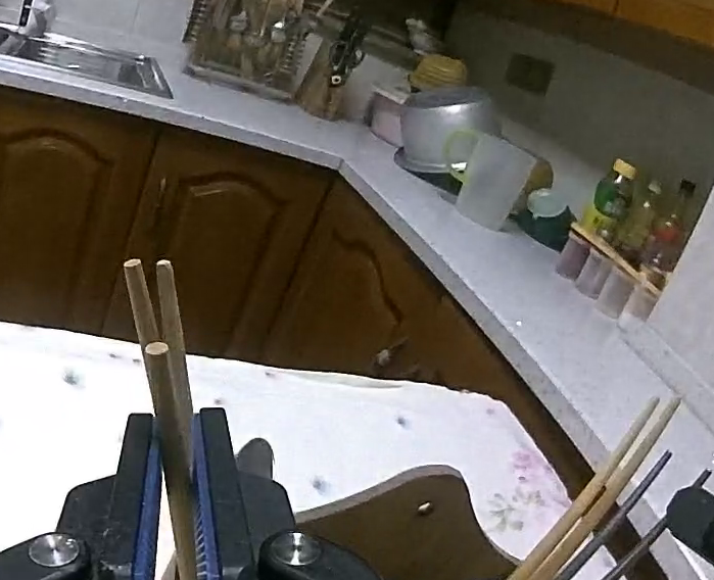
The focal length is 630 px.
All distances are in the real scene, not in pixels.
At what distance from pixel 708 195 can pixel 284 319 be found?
92.2 cm

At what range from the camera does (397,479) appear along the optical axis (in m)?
0.195

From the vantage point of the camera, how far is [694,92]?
3.735 feet

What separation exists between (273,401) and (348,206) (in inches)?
28.60

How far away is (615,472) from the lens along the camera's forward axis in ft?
0.762

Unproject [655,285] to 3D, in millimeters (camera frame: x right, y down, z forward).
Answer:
(521, -4, 999)

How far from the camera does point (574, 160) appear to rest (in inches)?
55.66

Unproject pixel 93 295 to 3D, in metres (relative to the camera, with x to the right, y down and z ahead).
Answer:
(-0.526, 0.013, 1.188)

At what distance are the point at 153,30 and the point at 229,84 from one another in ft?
0.825

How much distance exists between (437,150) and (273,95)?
485 mm

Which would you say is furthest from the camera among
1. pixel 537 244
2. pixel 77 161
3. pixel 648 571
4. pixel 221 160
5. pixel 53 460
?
pixel 537 244

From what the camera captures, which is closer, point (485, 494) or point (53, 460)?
point (53, 460)

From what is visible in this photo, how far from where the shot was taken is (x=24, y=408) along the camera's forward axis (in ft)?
1.181

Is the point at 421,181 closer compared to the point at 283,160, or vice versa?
the point at 283,160

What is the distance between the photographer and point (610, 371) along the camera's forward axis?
0.791 meters

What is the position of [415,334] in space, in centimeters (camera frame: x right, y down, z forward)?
(8.7, 6.4, 92.4)

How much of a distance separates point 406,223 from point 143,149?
49.4 cm

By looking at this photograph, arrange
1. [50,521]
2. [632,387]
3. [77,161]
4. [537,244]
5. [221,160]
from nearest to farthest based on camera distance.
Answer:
1. [50,521]
2. [632,387]
3. [77,161]
4. [221,160]
5. [537,244]

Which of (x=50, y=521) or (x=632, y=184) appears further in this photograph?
(x=632, y=184)

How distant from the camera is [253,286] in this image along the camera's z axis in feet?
4.298

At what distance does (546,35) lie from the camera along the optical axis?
1544mm

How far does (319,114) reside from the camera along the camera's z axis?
155.0cm

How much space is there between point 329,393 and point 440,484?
1.117 ft
